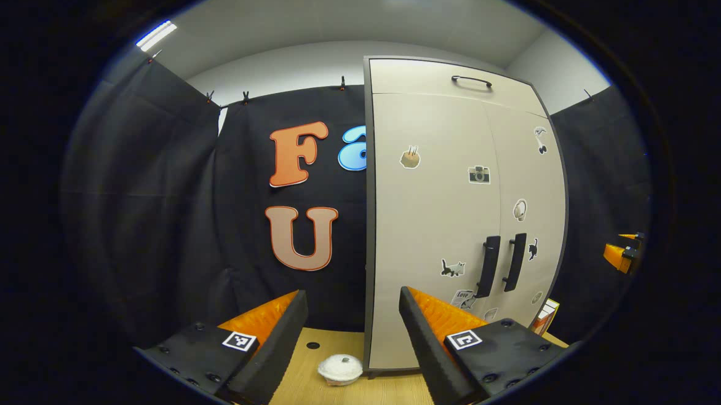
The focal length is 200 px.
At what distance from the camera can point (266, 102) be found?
32.53 inches

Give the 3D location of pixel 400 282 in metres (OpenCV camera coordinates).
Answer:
(0.082, 0.183, 0.363)

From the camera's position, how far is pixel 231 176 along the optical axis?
70.2 centimetres

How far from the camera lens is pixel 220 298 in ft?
1.780

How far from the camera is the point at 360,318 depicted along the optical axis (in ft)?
2.373

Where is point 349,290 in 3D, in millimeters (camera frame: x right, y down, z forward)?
(-43, 408, 730)

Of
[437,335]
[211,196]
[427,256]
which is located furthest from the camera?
[211,196]

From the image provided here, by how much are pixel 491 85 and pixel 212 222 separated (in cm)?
112.0

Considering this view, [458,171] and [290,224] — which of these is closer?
[458,171]

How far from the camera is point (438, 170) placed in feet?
1.239

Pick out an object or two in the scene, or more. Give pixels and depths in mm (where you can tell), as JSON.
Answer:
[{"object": "small white lidded dish", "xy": [341, 369]}, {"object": "shoe cabinet", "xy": [433, 224], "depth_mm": 370}, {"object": "wooden table", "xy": [353, 402]}]

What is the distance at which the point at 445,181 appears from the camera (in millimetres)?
375

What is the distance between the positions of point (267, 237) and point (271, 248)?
55 mm

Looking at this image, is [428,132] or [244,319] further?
[428,132]

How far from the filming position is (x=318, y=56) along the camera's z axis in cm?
91.5

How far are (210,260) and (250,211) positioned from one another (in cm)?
30.3

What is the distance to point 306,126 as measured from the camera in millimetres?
803

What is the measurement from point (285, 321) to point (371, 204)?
0.308m
